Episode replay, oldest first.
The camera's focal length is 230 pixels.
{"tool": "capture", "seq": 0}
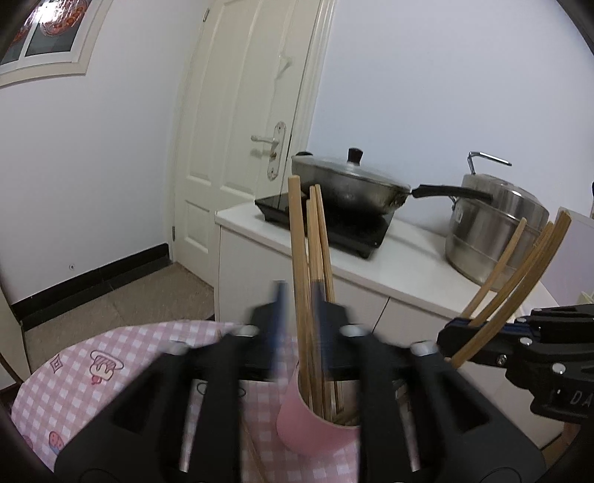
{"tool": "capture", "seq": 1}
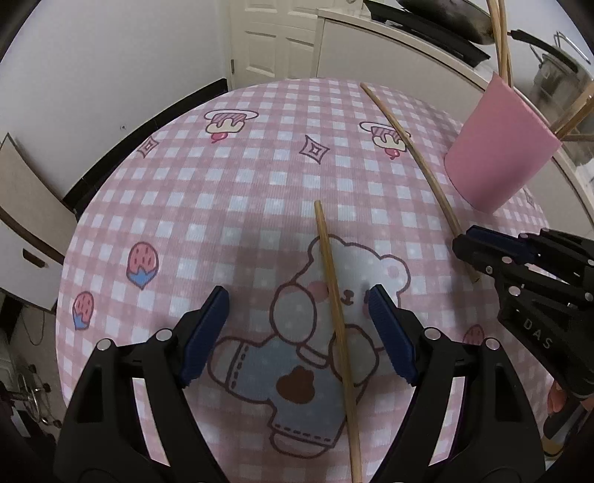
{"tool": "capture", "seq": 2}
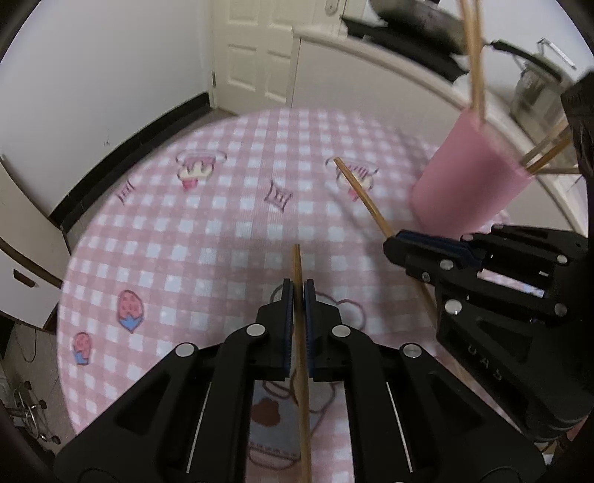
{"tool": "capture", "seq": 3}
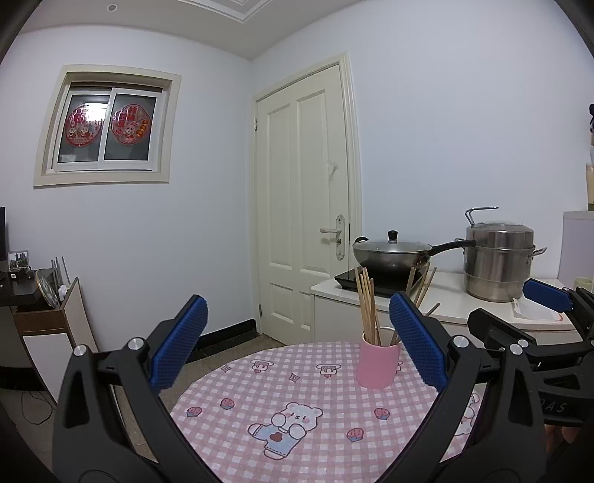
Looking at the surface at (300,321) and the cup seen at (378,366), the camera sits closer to the cup seen at (378,366).
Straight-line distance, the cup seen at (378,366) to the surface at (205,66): 216.7 centimeters.
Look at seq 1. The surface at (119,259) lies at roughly 12.1 centimeters from the camera.
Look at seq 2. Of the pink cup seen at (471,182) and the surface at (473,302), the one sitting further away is the pink cup seen at (471,182).
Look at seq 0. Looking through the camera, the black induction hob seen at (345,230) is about 44.3 centimeters away.
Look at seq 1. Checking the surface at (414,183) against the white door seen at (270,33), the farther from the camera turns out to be the white door seen at (270,33).
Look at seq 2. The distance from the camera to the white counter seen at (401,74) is 30.9 centimeters.
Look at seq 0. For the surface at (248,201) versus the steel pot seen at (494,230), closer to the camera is the steel pot seen at (494,230).
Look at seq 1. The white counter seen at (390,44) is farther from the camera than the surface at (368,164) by 12.4 centimeters.
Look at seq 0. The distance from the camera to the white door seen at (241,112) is 97.4 centimeters.
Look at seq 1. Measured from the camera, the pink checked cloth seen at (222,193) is 15.1 centimeters away.
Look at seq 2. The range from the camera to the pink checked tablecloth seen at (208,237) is 16.5 centimeters.
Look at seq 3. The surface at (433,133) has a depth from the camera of 89.0 centimeters.
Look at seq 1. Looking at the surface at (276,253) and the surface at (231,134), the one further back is the surface at (231,134).
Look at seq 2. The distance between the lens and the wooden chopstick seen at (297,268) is 13.2 centimeters.
